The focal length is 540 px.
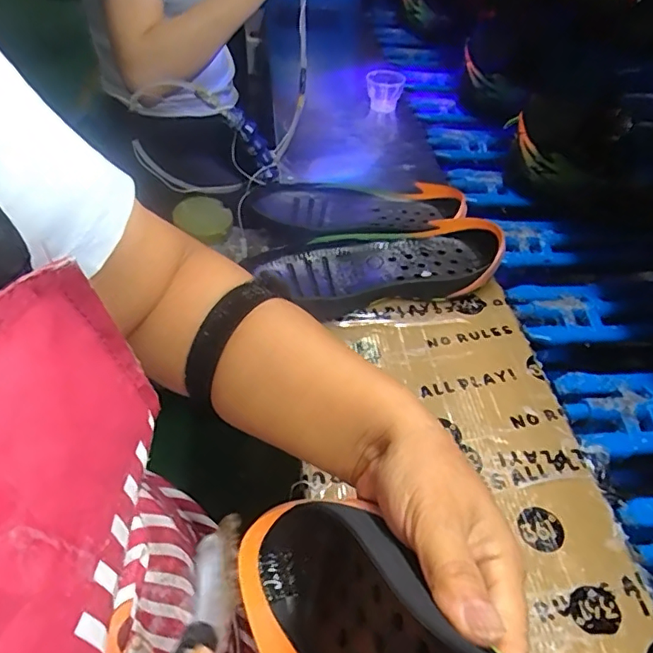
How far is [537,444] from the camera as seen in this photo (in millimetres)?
467

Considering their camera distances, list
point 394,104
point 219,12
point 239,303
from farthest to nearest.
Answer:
point 394,104 → point 219,12 → point 239,303

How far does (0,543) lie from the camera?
155mm

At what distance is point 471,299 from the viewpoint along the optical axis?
1.934 ft

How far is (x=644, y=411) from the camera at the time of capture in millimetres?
544

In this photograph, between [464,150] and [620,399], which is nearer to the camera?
[620,399]

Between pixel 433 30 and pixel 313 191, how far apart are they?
81.0cm

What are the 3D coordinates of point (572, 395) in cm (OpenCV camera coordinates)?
(25.4, 7.1, 55.5)

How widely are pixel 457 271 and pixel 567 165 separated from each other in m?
0.320

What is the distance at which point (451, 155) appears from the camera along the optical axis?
942 mm

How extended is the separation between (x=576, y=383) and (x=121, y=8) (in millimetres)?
740

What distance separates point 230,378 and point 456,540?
0.149 m

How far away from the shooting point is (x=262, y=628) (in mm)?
261

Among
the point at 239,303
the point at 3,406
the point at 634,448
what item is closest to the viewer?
the point at 3,406

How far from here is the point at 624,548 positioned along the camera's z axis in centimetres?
40.2

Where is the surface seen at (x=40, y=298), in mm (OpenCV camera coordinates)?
(-94, -9, 177)

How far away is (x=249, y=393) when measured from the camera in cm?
29.3

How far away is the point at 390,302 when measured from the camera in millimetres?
582

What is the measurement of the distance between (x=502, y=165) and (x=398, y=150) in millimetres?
172

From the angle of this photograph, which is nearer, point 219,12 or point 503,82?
point 219,12

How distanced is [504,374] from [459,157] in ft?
1.787

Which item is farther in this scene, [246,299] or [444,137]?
[444,137]

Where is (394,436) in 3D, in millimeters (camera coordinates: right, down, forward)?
(33, 53, 257)
